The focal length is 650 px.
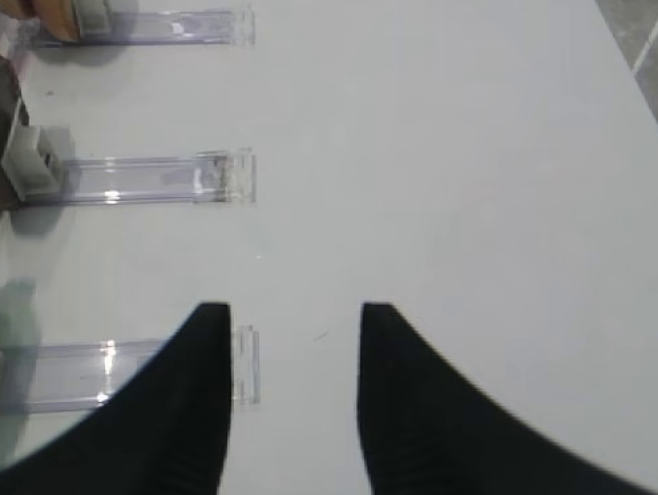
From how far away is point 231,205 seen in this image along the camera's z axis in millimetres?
395

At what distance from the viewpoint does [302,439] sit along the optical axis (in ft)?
1.05

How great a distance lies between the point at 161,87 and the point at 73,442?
0.41 m

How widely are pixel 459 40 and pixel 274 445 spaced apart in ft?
1.10

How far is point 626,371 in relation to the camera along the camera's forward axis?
1.154ft

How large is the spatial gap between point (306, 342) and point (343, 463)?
0.210 feet

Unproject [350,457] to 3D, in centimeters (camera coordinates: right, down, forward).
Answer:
(1.0, 9.9, 31.7)

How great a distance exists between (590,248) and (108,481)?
0.37 m

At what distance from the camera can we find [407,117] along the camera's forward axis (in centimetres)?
44.6

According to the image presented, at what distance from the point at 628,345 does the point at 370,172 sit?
0.17 m

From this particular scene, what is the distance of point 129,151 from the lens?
1.358ft

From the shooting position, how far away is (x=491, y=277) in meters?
0.38

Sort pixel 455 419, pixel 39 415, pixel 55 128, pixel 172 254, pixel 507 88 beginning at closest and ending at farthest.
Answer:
pixel 455 419 → pixel 39 415 → pixel 172 254 → pixel 55 128 → pixel 507 88

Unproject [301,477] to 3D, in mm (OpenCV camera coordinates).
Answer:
(-13, 107, 311)

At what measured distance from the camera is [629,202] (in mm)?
414

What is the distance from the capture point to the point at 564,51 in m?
0.49

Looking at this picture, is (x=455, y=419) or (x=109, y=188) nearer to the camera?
(x=455, y=419)

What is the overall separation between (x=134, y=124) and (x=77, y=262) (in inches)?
4.37

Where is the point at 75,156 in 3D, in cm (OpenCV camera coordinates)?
(-16.3, -5.9, 40.9)

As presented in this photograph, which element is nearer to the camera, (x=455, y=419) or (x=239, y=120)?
(x=455, y=419)

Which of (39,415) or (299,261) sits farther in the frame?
(299,261)

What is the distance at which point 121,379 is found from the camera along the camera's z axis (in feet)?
1.08

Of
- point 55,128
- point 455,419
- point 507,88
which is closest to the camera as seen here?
point 455,419
